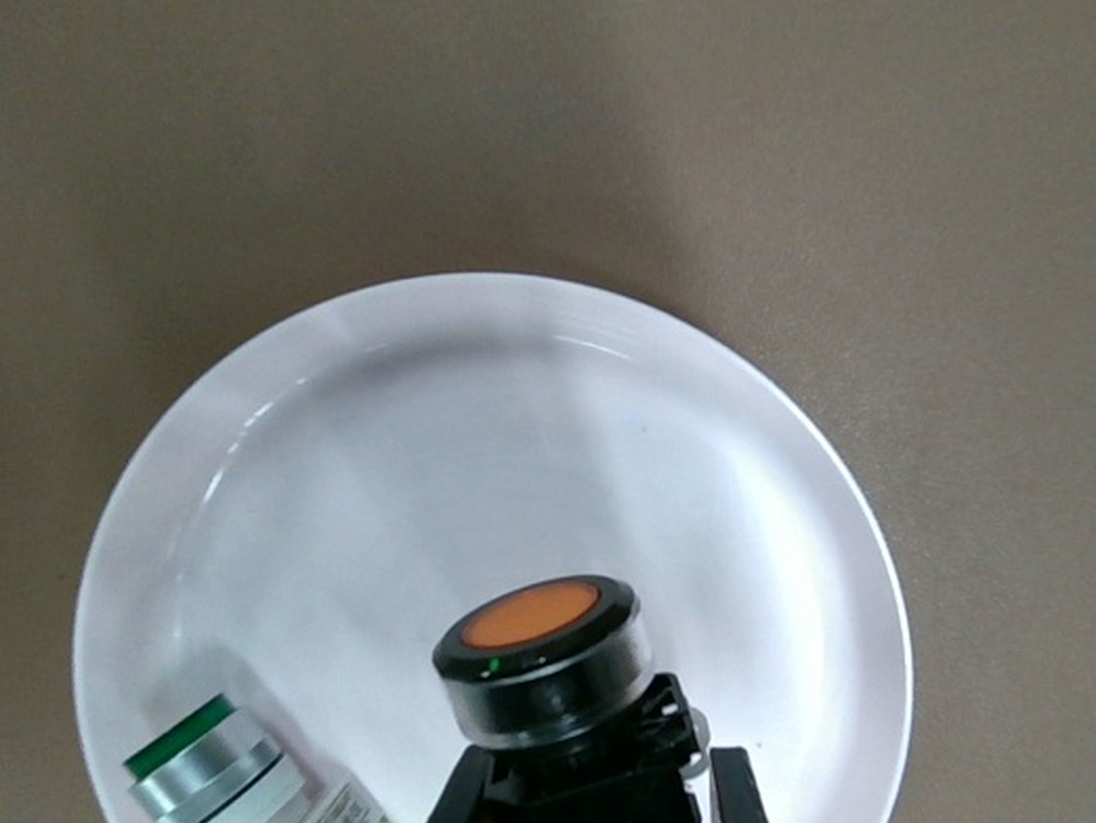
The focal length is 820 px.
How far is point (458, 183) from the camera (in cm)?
18.0
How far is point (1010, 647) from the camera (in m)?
0.197
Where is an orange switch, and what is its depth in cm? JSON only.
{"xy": [551, 689], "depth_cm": 12.4}
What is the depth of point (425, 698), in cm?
19.5
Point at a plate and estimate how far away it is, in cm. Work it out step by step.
Position in the image: (528, 450)
Opposite edges: (78, 599), (889, 556)
Apparent size = √((889 − 78)² + (599 − 556)²) = 812 px
Real size ≈ 17.7 cm
Depth = focal length × real size ÷ apparent size = 820 × 17.7 ÷ 812 = 17.9 cm
